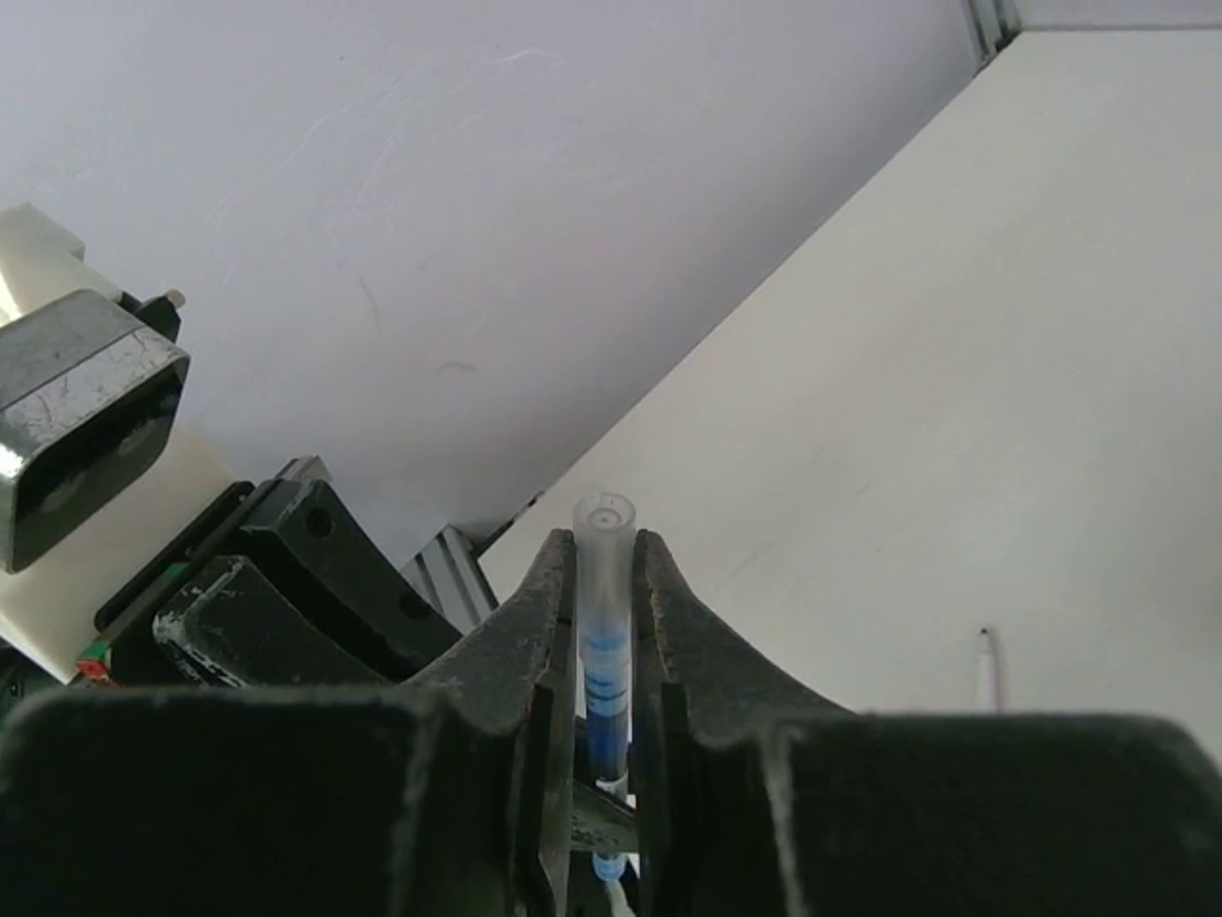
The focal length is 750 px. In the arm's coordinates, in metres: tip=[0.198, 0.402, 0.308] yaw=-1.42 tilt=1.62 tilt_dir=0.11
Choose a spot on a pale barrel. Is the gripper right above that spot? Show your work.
Pale barrel: pixel (604, 574)
Where the gripper would land: (607, 542)
Gap right in the picture ≈ 0.000 m
Gap up in the picture ≈ -0.008 m
Picture right, in the arm's axes = (cos(yaw), sin(yaw)) = (cos(-1.42), sin(-1.42)) = (0.150, -0.989)
Picture up, in the arm's axes = (-sin(yaw), cos(yaw)) = (0.989, 0.150)
Move = gap right * picture right + gap up * picture up = 0.000 * (0.150, -0.989) + (-0.008) * (0.989, 0.150) = (-0.008, -0.001) m
Target = tip + move = (0.198, 0.402) + (-0.008, -0.001) = (0.190, 0.401) m
Distance to move = sqrt((-0.008)^2 + (-0.001)^2) = 0.008 m
Lined up (within 0.02 m)? 0.008 < 0.02, so yes
